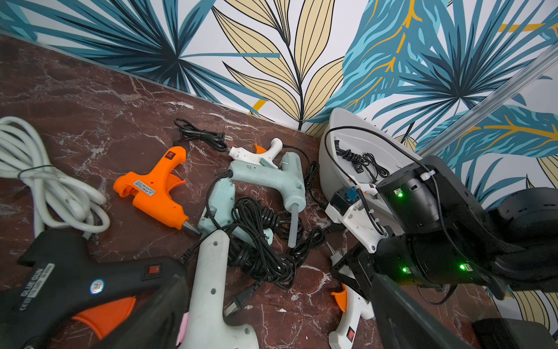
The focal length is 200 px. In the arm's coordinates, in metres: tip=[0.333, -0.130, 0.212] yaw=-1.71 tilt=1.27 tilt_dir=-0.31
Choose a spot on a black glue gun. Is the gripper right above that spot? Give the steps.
Black glue gun: pixel (68, 284)
Where the gripper would land: (203, 329)
Gap right in the picture ≈ -0.126 m
Gap up in the picture ≈ 0.025 m
Picture right, in the arm's axes = (cos(yaw), sin(yaw)) = (cos(-1.71), sin(-1.71)) = (-0.139, -0.990)
Picture up, in the arm's axes = (-sin(yaw), cos(yaw)) = (0.990, -0.139)
Move = gap right · picture right + gap up · picture up = -0.126 · (-0.139, -0.990) + 0.025 · (0.990, -0.139) = (0.042, 0.121) m
New position = tip + move = (0.333, -0.130) + (0.042, 0.121) = (0.375, -0.009) m
Length of the move = √(0.042² + 0.121²) = 0.128 m
Lined up (within 0.02 m)? 0.128 ≥ 0.02, so no
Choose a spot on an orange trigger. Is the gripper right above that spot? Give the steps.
Orange trigger: pixel (103, 318)
Where the gripper would land: (203, 329)
Gap right in the picture ≈ -0.091 m
Gap up in the picture ≈ 0.005 m
Picture right, in the arm's axes = (cos(yaw), sin(yaw)) = (cos(-1.71), sin(-1.71)) = (-0.139, -0.990)
Picture up, in the arm's axes = (-sin(yaw), cos(yaw)) = (0.990, -0.139)
Move = gap right · picture right + gap up · picture up = -0.091 · (-0.139, -0.990) + 0.005 · (0.990, -0.139) = (0.018, 0.089) m
New position = tip + move = (0.333, -0.130) + (0.018, 0.089) = (0.351, -0.041) m
Length of the move = √(0.018² + 0.089²) = 0.091 m
Lined up (within 0.02 m)? 0.091 ≥ 0.02, so no
